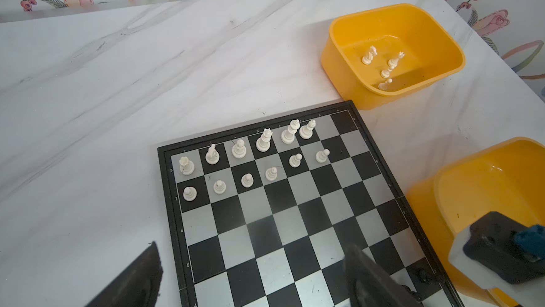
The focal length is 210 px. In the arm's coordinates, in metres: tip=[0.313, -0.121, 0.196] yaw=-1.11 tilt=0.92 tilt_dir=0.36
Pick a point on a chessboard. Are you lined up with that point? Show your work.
Chessboard: at (261, 240)
Where the gripper would land if lowered vertically: (232, 251)
Gap right in the image ≈ 0.034 m
Gap up in the image ≈ 0.010 m
Image right, in the arm's axes = (cos(yaw), sin(yaw)) = (cos(-1.11), sin(-1.11)) = (0.445, -0.896)
Image up, in the arm's axes = (-sin(yaw), cos(yaw)) = (0.896, 0.445)
Move = gap right * image right + gap up * image up = 0.034 * (0.445, -0.896) + 0.010 * (0.896, 0.445) = (0.024, -0.026) m
Target = tip + move = (0.313, -0.121) + (0.024, -0.026) = (0.337, -0.147) m
Distance to move = sqrt(0.024^2 + (-0.026)^2) = 0.035 m
Lined up (within 0.02 m)? 0.035 >= 0.02, so no
